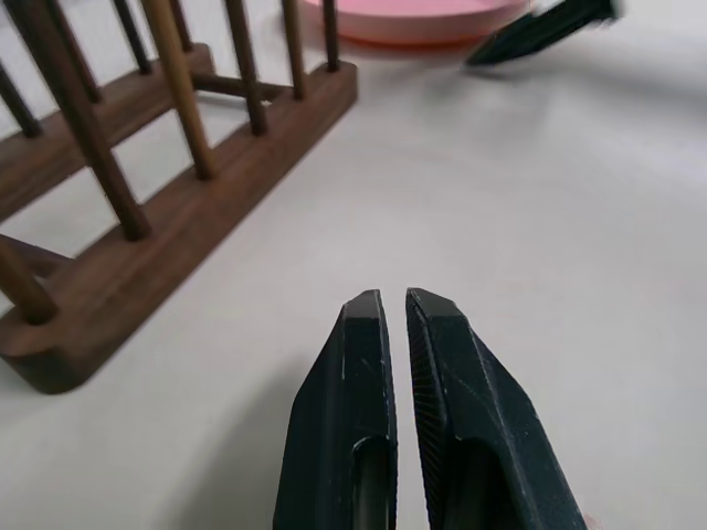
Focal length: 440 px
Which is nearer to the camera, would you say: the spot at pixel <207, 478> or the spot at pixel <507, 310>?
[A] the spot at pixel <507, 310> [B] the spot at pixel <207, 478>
B
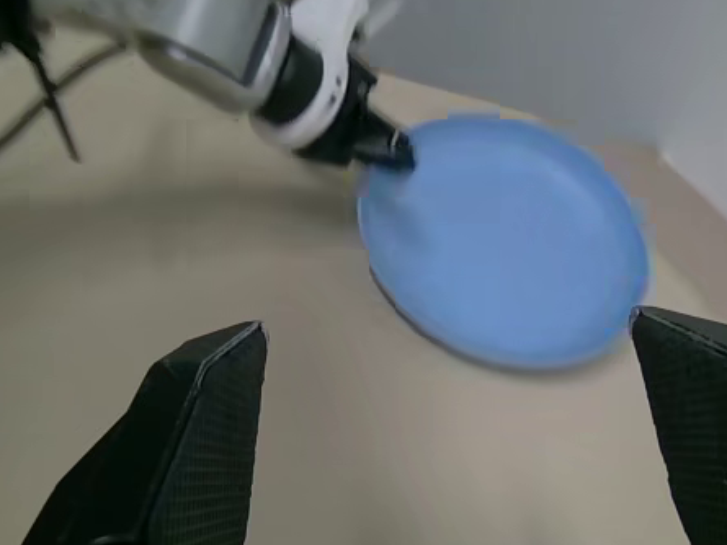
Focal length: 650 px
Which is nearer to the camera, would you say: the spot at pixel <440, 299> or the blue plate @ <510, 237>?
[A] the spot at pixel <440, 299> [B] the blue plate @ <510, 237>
A
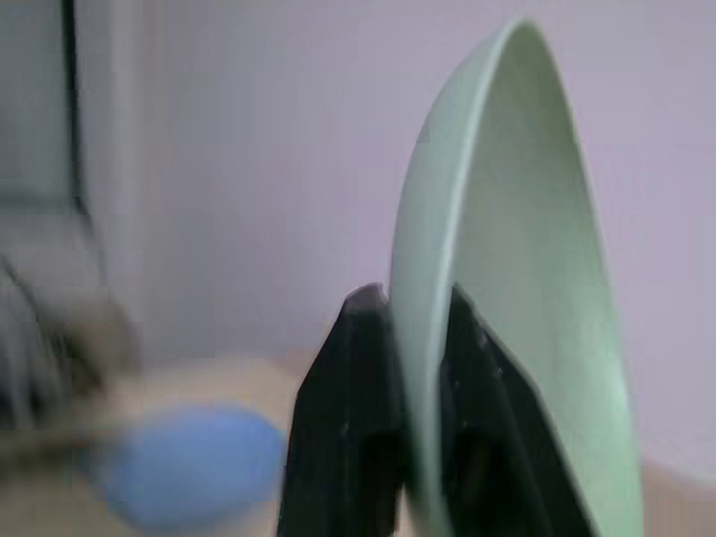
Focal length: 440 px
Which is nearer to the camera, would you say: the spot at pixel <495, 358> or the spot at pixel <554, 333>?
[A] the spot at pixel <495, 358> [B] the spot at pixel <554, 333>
A
